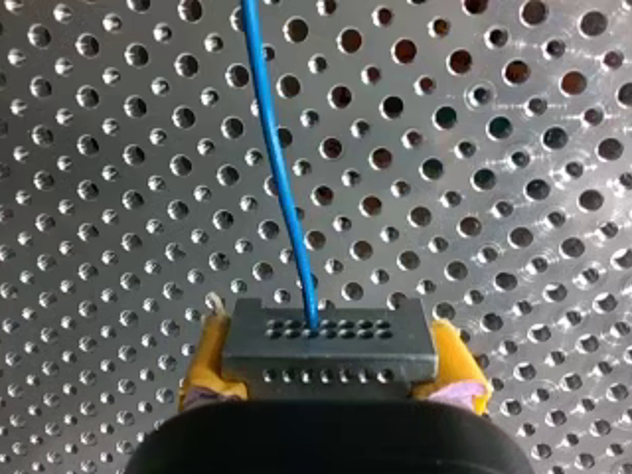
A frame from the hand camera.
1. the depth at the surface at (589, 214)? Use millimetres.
228 millimeters
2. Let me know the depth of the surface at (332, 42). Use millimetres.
220 millimeters
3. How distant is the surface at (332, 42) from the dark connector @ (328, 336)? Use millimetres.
138 millimeters
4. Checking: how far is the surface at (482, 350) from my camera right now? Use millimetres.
258 millimeters
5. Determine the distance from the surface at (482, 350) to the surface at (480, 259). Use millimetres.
43 millimeters
